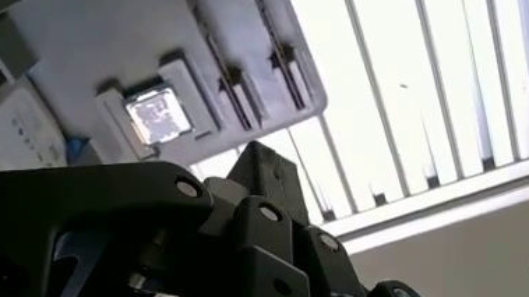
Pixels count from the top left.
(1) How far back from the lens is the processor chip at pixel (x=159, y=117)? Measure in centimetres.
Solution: Somewhere near 35.6 centimetres.
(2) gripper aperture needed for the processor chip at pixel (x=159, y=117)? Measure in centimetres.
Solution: My estimate is 3.5 centimetres.
